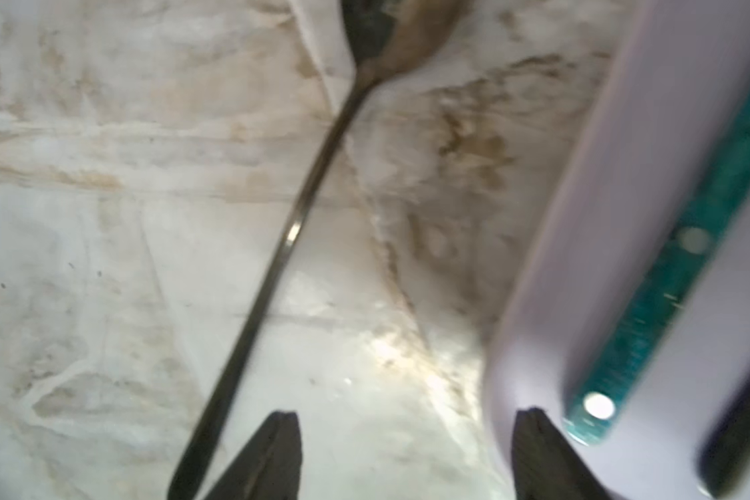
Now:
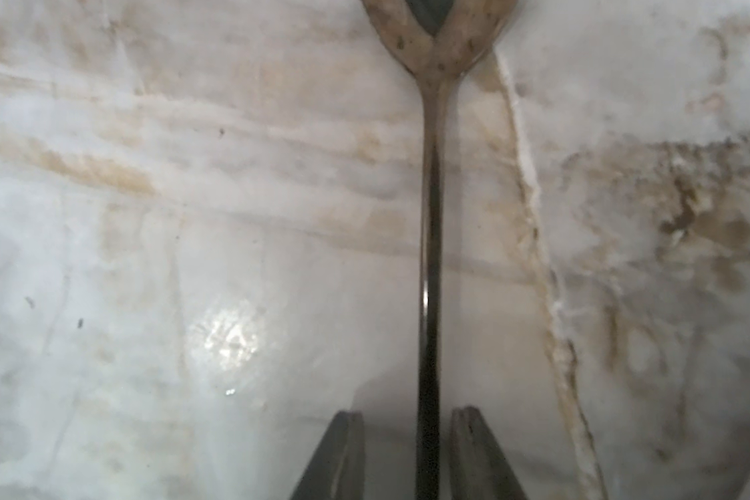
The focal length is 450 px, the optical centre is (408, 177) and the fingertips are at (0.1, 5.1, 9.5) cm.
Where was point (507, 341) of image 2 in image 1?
[346, 248]
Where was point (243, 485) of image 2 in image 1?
[205, 359]
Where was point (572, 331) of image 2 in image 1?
[388, 235]
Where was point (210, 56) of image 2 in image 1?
[135, 91]
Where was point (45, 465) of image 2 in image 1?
[99, 359]
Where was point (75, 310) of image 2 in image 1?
[95, 266]
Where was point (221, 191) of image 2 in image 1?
[158, 178]
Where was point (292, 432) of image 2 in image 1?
[226, 324]
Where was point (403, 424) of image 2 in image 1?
[291, 311]
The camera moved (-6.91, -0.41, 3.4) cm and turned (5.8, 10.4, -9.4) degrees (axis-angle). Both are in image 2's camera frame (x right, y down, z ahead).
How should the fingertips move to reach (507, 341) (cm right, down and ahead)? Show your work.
In image 1: (346, 248)
Lens distortion: small
Without the rotation = (346, 248) rotated by (-5.8, -10.4, 9.4) degrees = (242, 281)
Disparity in x = 242 - 507 = -265 px
Pixels from centre = 242 - 408 = -166 px
Depth = (focal length × move right - pixels from centre × move ahead) / disparity = (450 × (-6.91) - (-166) × 3.4) / (-265) = (-3109.5 - (-564.4)) / (-265) = -2545.1 / (-265) = 9.6 cm
Right of the camera ≈ 2.1 cm
Down from the camera ≈ 3.3 cm
Offset = (right, down, depth) - fingertips = (2.1, 3.3, 9.6) - (0.1, 5.1, 9.5) = (2.0, -1.8, 0.1) cm
If I closed now, would that point be between the fingertips? maybe
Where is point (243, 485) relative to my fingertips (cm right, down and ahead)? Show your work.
In image 1: (205, 359)
Lens distortion: small
Without the rotation = (205, 359) rotated by (-5.8, -10.4, 9.4) degrees = (46, 390)
Disparity in x = 46 - 243 = -197 px
Pixels from centre = 46 - 408 = -362 px
Depth = (focal length × move right - pixels from centre × move ahead) / disparity = (450 × (-6.91) - (-362) × 3.4) / (-197) = (-3109.5 - (-1230.8)) / (-197) = -1878.7 / (-197) = 9.5 cm
Right of the camera ≈ -3.5 cm
Down from the camera ≈ 6.1 cm
Offset = (right, down, depth) - fingertips = (-3.5, 6.1, 9.5) - (0.1, 5.1, 9.5) = (-3.6, 1.0, 0.0) cm
If I closed now, would that point be between the fingertips? maybe
